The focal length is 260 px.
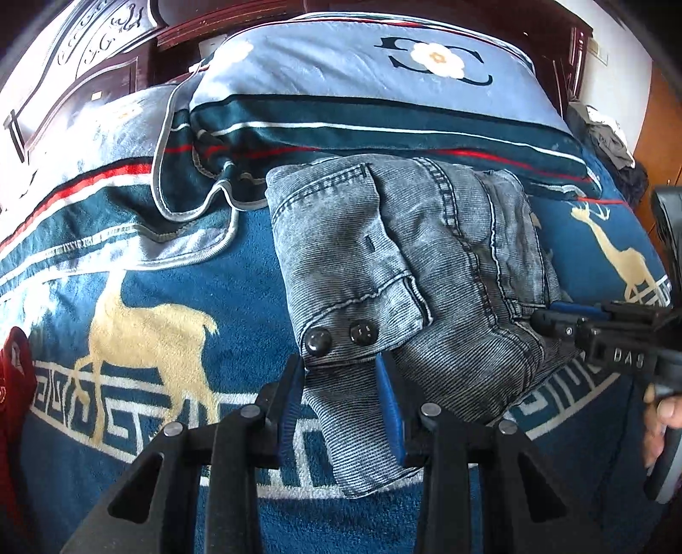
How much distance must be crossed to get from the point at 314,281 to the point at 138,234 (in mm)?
193

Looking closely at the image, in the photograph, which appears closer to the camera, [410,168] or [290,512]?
[290,512]

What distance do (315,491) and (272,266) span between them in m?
0.16

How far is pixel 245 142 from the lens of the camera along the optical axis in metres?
0.24

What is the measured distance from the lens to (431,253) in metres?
0.13

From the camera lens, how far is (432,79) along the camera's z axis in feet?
0.84

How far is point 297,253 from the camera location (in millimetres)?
144

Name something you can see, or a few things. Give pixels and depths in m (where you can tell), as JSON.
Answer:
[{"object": "blue blanket", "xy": [171, 298], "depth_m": 0.183}, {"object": "red cloth", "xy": [15, 384]}, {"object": "folded blue quilt", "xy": [362, 85], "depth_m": 0.255}]

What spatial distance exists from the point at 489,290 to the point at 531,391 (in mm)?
86

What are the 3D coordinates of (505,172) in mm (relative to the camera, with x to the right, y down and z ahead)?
(148, -105, 177)

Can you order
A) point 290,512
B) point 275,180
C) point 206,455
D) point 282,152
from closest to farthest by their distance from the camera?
1. point 206,455
2. point 290,512
3. point 275,180
4. point 282,152

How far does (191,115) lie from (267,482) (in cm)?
35.9

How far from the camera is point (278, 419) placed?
0.07 m

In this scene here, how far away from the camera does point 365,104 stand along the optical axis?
0.853 feet

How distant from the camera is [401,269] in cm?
12.9

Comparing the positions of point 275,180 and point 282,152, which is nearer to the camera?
point 275,180

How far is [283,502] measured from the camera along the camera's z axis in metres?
0.10

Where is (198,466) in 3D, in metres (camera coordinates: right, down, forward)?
(-0.044, 0.055, 0.060)
